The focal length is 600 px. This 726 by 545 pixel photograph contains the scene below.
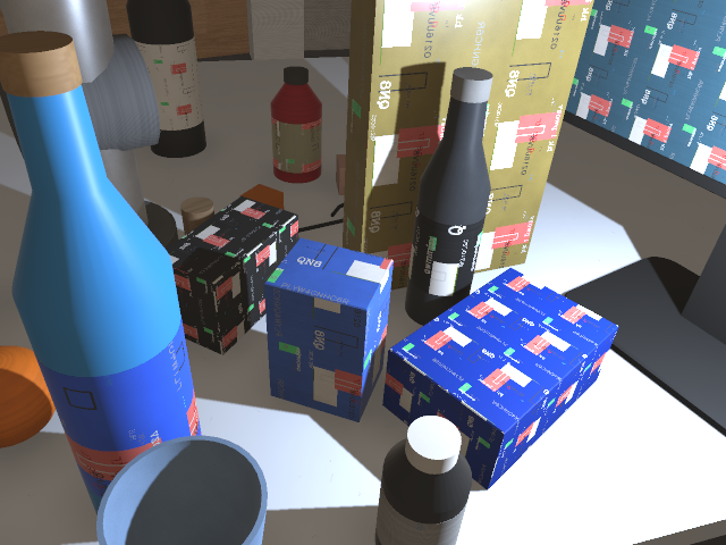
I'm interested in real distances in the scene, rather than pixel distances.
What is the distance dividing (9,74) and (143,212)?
1.236 ft

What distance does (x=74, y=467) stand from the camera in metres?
0.426

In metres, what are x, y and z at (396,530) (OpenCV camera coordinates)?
(0.020, 0.152, 0.352)

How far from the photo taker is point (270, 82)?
1068 mm

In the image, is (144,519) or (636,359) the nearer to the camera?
(144,519)

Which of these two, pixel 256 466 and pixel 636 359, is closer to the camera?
pixel 256 466

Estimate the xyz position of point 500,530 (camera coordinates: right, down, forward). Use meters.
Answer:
(0.093, 0.174, 0.404)

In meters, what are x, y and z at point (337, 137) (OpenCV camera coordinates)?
(-0.038, -0.201, 0.894)

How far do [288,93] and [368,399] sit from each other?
40.6 centimetres

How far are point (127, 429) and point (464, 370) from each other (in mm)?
229

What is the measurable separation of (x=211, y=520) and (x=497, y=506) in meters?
0.195

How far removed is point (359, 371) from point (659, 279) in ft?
1.228

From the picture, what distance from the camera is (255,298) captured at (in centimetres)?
54.1

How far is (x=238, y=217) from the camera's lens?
1.815ft

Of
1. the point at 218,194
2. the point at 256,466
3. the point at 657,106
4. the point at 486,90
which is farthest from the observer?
the point at 218,194

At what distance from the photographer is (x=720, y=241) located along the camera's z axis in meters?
0.528

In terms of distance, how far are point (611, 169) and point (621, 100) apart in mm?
317

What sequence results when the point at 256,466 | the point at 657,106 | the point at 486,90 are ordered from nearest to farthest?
the point at 256,466, the point at 486,90, the point at 657,106

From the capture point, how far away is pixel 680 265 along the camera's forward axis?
0.653 meters

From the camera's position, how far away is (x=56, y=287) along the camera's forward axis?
0.272 meters

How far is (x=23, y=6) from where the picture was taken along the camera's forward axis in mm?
442

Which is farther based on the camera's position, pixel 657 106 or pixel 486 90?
pixel 657 106

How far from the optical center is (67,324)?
0.907ft
